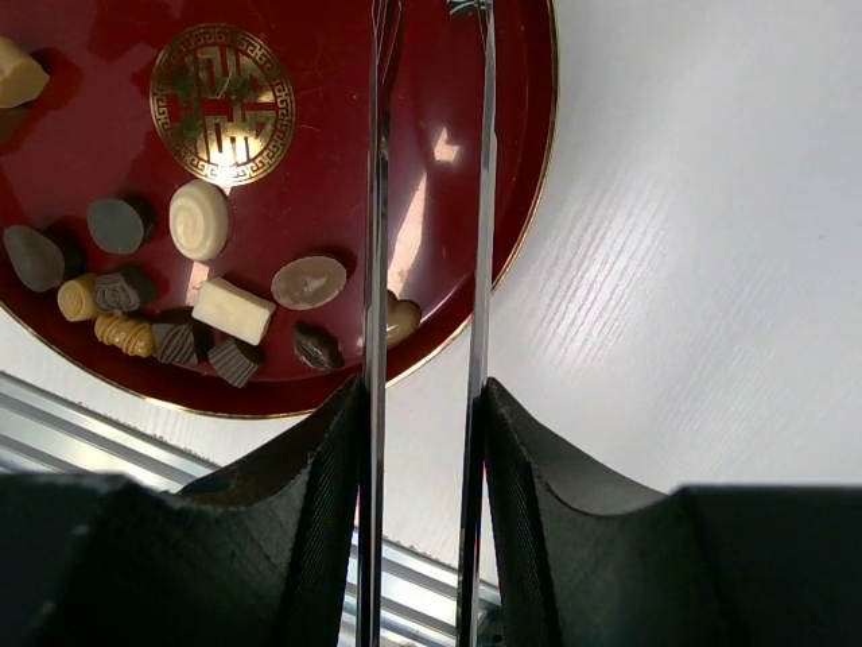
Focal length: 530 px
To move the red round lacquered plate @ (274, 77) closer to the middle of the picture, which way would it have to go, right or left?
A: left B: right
B
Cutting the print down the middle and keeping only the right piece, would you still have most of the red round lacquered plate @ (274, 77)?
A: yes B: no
B
